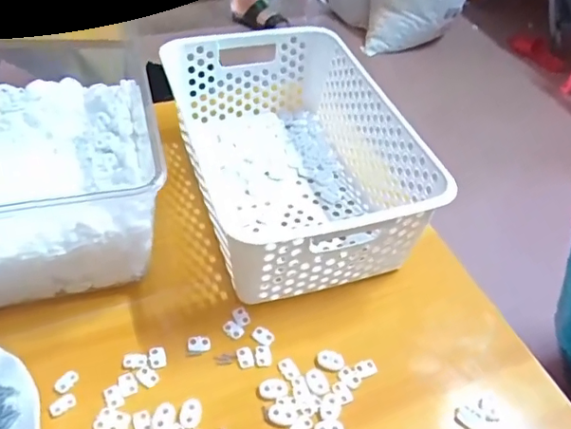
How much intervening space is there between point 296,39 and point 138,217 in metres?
0.32

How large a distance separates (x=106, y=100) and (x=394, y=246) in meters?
0.35

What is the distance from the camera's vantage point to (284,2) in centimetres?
203.8

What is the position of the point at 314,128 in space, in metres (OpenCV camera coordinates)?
(0.036, -0.107, 0.671)

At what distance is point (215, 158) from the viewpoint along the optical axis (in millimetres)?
615

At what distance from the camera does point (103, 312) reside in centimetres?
47.8

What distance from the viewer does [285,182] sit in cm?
60.7

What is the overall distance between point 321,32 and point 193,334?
0.38 meters

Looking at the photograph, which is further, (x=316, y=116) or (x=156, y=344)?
(x=316, y=116)

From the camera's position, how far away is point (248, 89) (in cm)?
65.6

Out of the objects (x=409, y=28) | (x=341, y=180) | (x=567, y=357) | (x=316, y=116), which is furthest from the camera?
(x=409, y=28)

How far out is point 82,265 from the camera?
0.45 m

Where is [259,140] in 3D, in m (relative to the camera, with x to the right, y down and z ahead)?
(-0.031, -0.089, 0.646)

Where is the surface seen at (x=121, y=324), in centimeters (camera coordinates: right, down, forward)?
(-14.4, 9.6, 47.1)

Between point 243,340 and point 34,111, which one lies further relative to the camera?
point 34,111

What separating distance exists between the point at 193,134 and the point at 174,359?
28.6 cm

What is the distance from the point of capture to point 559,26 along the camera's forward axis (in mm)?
1825

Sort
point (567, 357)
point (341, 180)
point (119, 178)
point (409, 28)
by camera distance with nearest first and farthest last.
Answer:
1. point (119, 178)
2. point (341, 180)
3. point (567, 357)
4. point (409, 28)

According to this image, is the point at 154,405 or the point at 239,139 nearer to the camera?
the point at 154,405

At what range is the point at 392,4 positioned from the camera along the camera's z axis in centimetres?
175.0

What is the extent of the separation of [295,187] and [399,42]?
4.471 feet

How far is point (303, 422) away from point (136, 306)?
180 mm

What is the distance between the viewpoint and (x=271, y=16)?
1.85 meters
